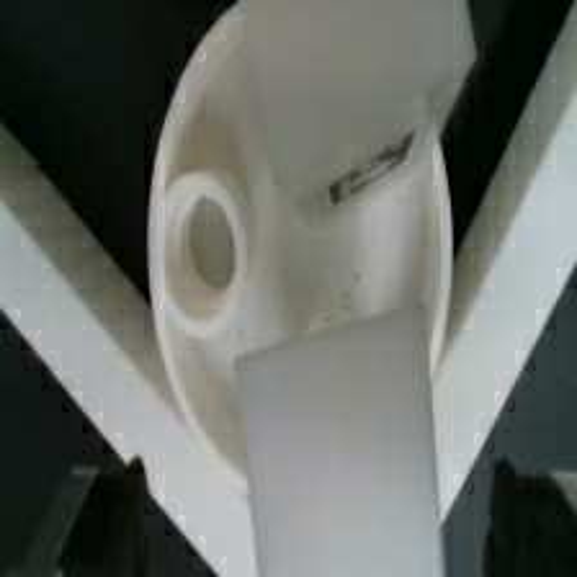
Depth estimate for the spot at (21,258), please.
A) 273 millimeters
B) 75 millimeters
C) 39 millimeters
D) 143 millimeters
D)
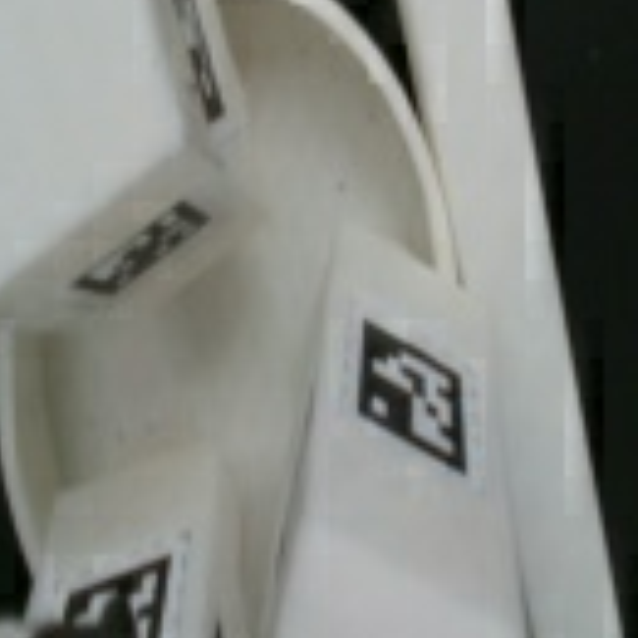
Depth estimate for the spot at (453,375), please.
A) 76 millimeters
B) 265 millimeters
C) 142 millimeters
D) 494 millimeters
C)
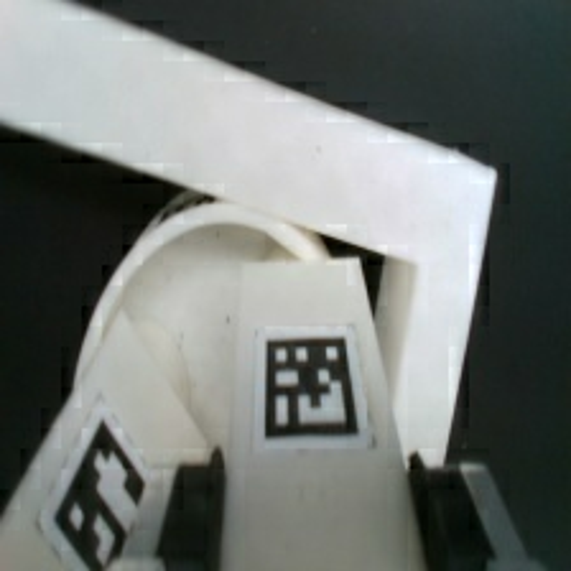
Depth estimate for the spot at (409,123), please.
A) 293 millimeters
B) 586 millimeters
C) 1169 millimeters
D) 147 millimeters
D)
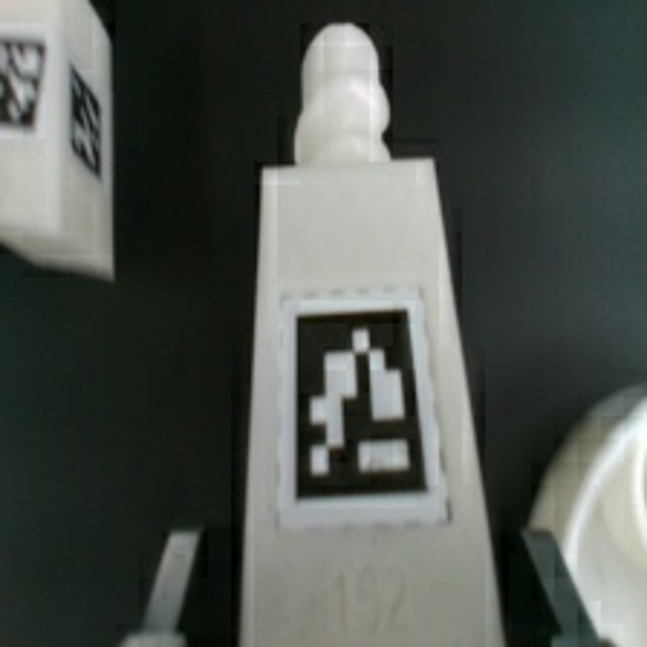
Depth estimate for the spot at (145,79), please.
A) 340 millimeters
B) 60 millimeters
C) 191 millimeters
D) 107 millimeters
C)
